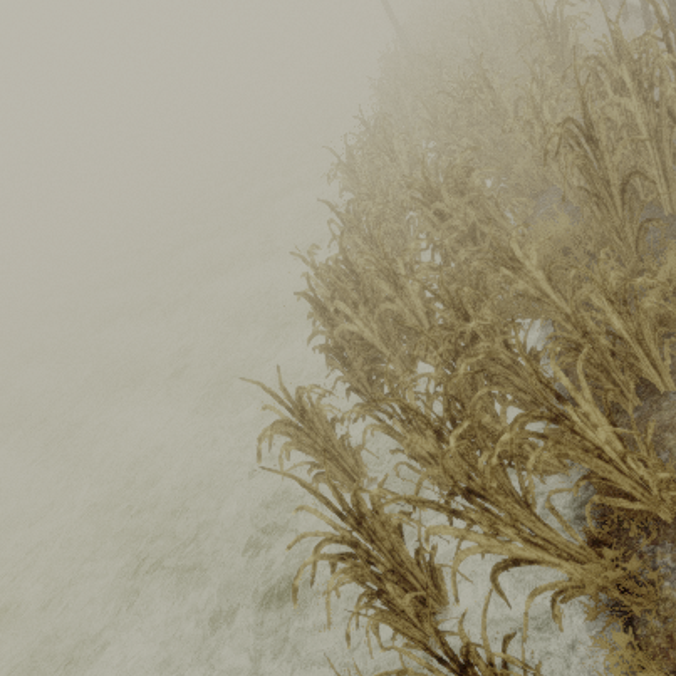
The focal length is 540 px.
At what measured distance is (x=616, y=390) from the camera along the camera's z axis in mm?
3090

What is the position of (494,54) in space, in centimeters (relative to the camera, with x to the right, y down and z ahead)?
(387, -674, 1374)

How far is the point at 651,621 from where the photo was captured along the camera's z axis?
2.66m

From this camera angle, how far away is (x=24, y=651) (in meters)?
7.28

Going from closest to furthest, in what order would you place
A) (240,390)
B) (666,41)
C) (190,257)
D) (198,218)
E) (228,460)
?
(666,41) < (228,460) < (240,390) < (190,257) < (198,218)

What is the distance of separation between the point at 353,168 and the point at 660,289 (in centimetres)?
902

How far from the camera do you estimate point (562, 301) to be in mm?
5040

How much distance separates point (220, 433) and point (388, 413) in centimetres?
532

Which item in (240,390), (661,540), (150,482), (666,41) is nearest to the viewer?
(661,540)

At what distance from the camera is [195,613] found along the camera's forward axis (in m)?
5.87

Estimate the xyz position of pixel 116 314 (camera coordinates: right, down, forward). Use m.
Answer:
(-8.35, -0.70, 22.28)

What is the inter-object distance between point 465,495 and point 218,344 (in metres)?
10.3

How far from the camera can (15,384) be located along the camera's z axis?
22.4 m

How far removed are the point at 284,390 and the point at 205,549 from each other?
119 inches

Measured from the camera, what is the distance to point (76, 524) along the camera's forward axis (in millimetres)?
9518

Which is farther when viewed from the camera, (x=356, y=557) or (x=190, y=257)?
(x=190, y=257)

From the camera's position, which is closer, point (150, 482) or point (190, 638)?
point (190, 638)

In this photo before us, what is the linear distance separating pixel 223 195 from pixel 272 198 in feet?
31.7

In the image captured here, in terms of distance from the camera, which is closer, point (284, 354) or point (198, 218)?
point (284, 354)

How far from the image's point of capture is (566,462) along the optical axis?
4073 millimetres
